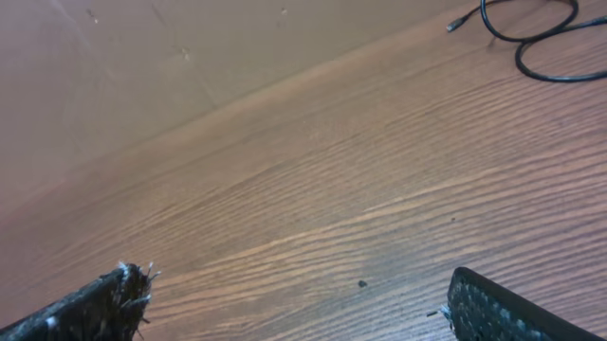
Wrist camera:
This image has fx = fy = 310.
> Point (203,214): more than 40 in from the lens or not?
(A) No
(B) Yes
A
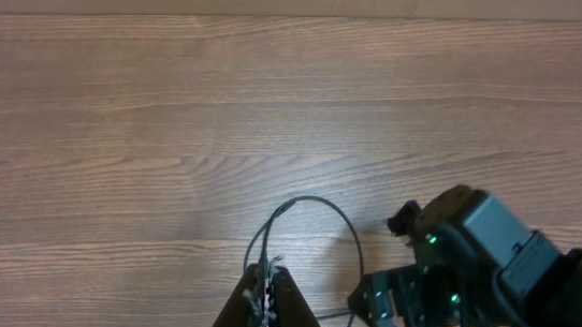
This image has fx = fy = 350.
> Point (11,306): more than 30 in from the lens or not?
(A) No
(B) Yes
A
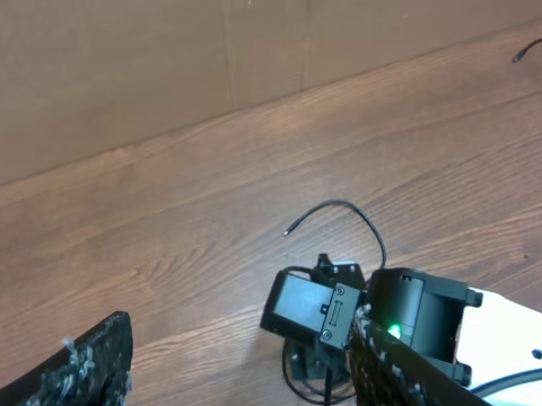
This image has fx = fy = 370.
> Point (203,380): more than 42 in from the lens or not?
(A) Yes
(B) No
B
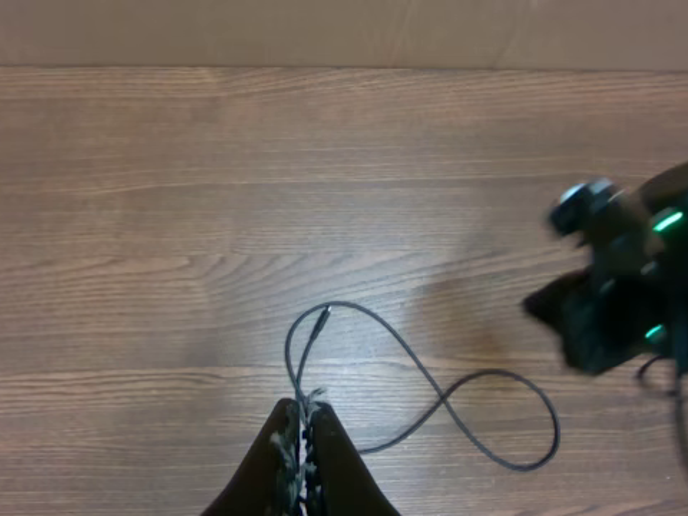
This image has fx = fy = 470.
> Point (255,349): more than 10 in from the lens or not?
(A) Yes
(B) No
A
